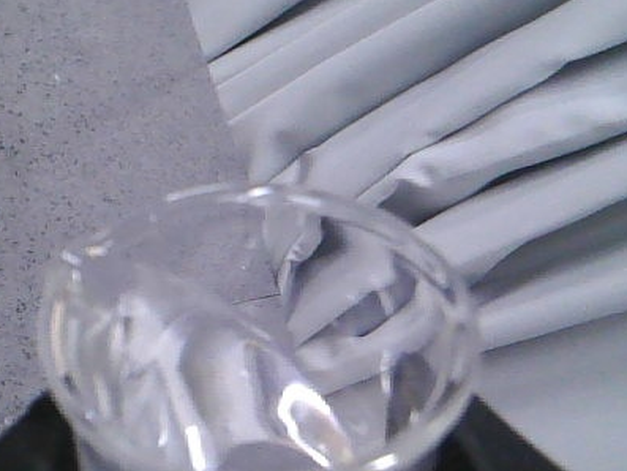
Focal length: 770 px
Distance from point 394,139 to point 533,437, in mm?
~229 millimeters.
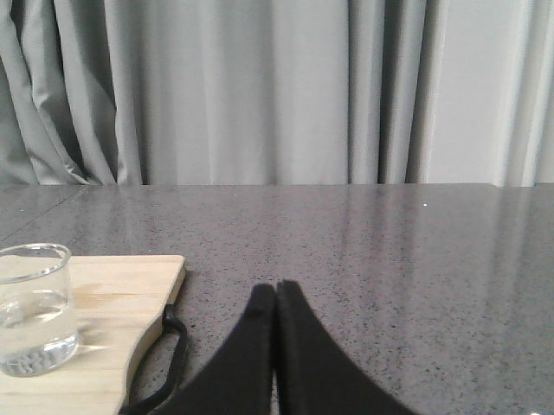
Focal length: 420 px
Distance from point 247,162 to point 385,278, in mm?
~375 millimeters.
